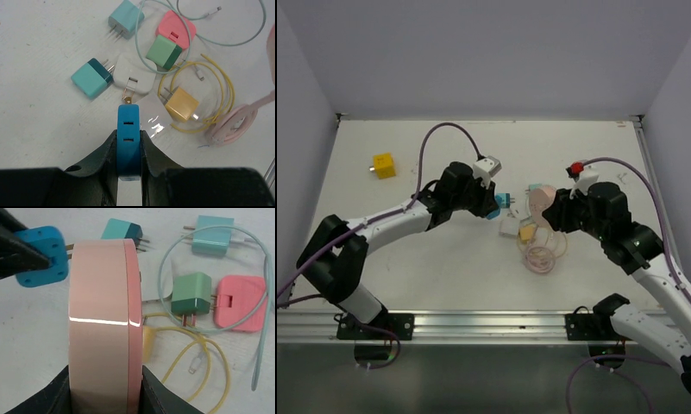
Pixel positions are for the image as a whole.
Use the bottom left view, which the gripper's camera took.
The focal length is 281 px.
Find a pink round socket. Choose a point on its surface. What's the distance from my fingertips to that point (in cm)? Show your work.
Where the fingertips would meet: at (107, 371), depth ~ 14.9 cm
Pink round socket: at (99, 291), depth ~ 10.5 cm
Forward = object depth - fingertip depth = 10.5 - 14.9 = -4.4 cm
Right of the fingertips ~ -0.3 cm
Down from the fingertips ~ -3.5 cm
Total distance = sqrt(forward**2 + right**2 + down**2) = sqrt((-4.4)**2 + (-0.3)**2 + (-3.5)**2) = 5.6 cm
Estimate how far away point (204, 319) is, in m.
0.345
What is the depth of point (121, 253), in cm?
11.7
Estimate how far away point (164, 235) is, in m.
0.371
